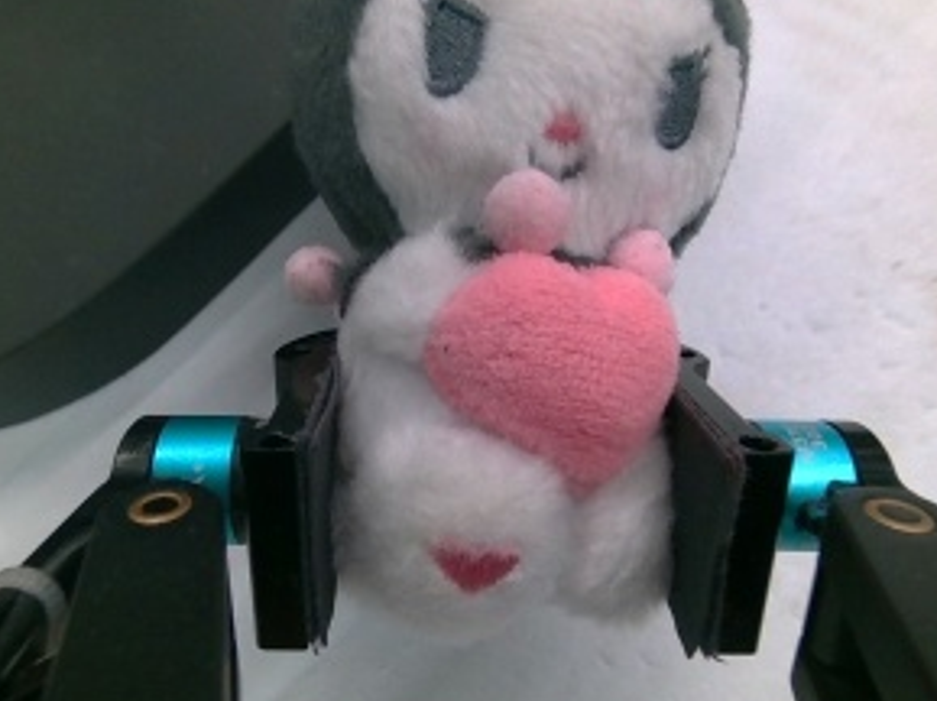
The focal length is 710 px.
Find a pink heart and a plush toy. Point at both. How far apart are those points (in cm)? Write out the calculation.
Pink heart: pixel (549, 345), depth: about 6.0 cm
Plush toy: pixel (523, 89), depth: about 6.6 cm
Offset across the image: about 2.4 cm
Depth offset = 6.6 - 6.0 = 0.6 cm
Straight-line distance = sqrt(offset across the image^2 + depth offset^2) = sqrt(2.4^2 + 0.6^2) = 2.5 cm
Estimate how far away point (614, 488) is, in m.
0.068
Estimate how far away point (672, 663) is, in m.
0.130
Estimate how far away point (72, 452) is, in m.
0.147
